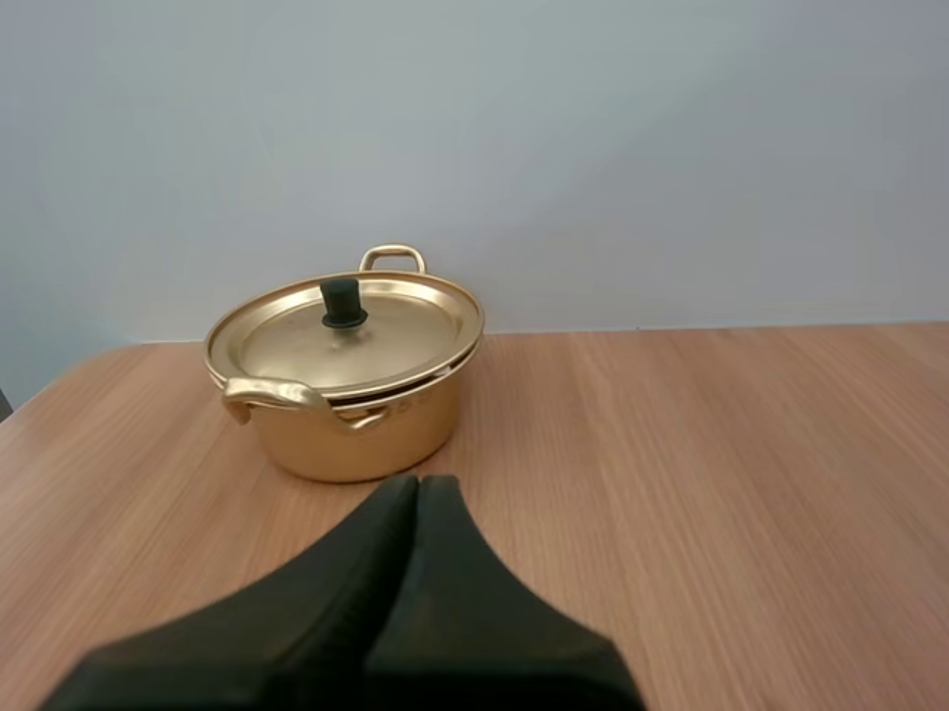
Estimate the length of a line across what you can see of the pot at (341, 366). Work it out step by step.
Actual span ~ 15.0 cm
Edges: (238, 422), (482, 319)
Apparent span = sqrt((482 - 238)**2 + (422 - 319)**2) = 265 px
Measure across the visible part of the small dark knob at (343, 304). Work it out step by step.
Actual span ~ 2.9 cm
Edges: (342, 278), (345, 327)
Apparent span = sqrt((345 - 342)**2 + (327 - 278)**2) = 49 px
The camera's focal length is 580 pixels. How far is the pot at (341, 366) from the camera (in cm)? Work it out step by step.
Distance = focal length * actual span / apparent span = 580 * 15.0 / 265 = 32.8 cm
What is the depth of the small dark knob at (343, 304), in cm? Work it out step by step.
Distance = focal length * actual span / apparent span = 580 * 2.9 / 49 = 34.3 cm
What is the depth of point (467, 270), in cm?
48.0
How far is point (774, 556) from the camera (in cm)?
28.1
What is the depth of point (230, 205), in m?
0.455
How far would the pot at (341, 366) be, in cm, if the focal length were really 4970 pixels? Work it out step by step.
Distance = focal length * actual span / apparent span = 4970 * 15.0 / 265 = 281.3 cm
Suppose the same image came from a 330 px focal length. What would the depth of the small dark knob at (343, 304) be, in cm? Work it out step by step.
Distance = focal length * actual span / apparent span = 330 * 2.9 / 49 = 19.5 cm
